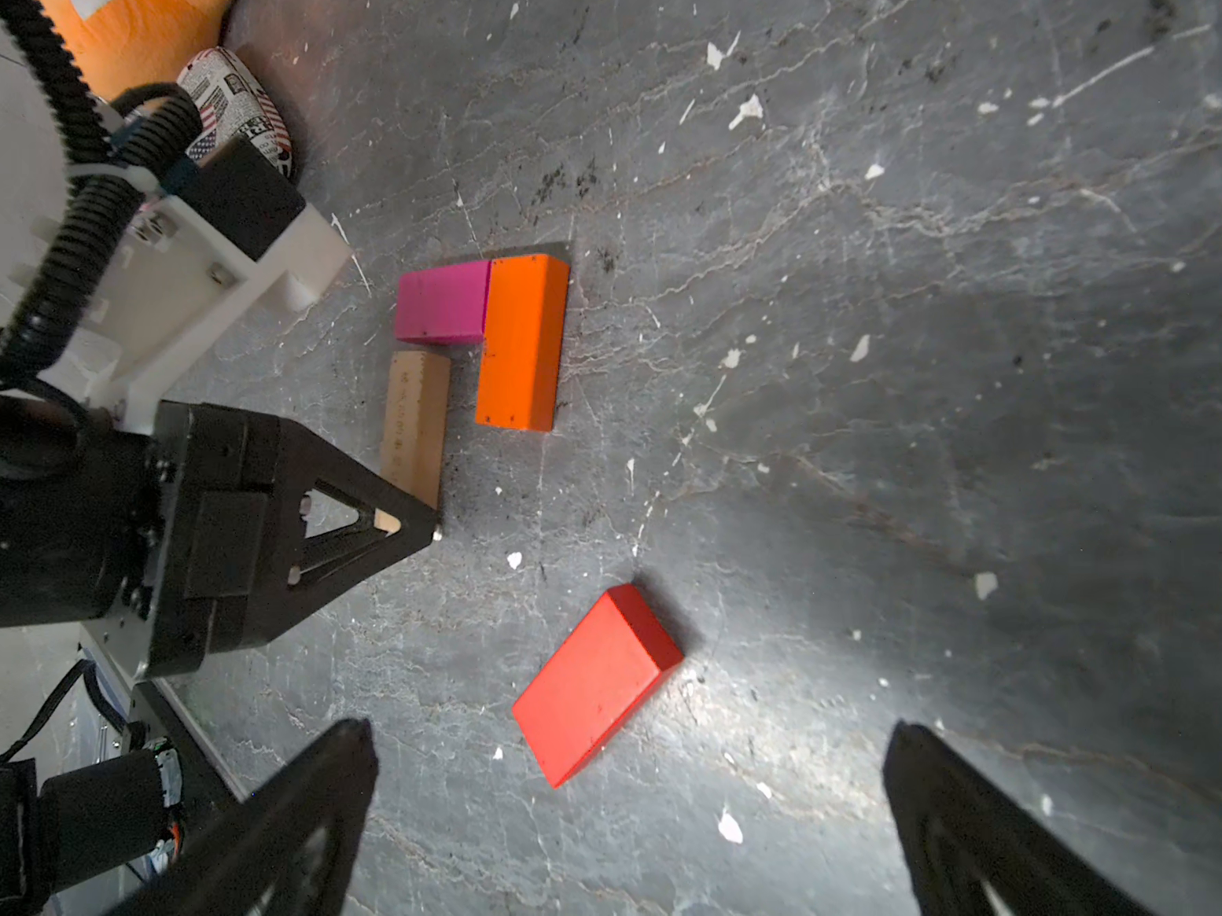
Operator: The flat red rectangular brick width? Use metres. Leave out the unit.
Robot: 0.031
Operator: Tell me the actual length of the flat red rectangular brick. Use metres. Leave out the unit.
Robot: 0.063
